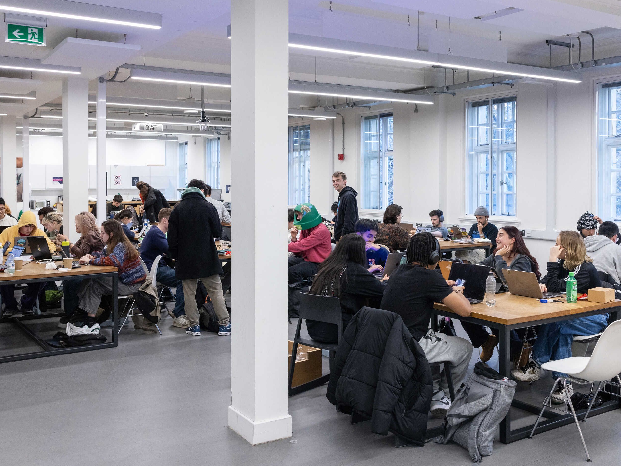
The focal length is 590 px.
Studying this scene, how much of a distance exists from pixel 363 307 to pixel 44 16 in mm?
4644

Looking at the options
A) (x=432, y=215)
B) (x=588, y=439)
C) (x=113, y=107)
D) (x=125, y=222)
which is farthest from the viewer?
(x=113, y=107)

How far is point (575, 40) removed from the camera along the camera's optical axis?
8.92 metres

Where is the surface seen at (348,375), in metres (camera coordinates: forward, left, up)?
(3.36, -0.22, -0.81)

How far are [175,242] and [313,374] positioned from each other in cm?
220

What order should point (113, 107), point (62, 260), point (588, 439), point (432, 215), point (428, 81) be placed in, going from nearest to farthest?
1. point (588, 439)
2. point (62, 260)
3. point (432, 215)
4. point (428, 81)
5. point (113, 107)

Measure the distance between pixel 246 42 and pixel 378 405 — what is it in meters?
2.15

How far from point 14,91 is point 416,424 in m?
8.38

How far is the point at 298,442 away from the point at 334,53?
19.4 ft

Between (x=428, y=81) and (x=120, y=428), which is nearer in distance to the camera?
(x=120, y=428)

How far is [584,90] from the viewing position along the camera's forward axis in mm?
8911

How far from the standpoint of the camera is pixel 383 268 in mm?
5670

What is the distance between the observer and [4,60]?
6.98 metres

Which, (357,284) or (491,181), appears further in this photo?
(491,181)

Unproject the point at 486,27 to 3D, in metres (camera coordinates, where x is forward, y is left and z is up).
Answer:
(8.30, -2.44, 2.86)

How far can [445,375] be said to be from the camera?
3819mm

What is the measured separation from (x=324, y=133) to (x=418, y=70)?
368 cm

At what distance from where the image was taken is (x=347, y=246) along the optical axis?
4070mm

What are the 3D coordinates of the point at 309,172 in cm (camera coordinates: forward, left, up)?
(1527, 4, 157)

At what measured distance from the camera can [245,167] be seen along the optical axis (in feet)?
11.3

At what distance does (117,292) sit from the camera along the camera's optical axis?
559 cm

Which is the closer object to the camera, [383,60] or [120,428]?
[120,428]

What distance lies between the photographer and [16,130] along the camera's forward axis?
1610 cm
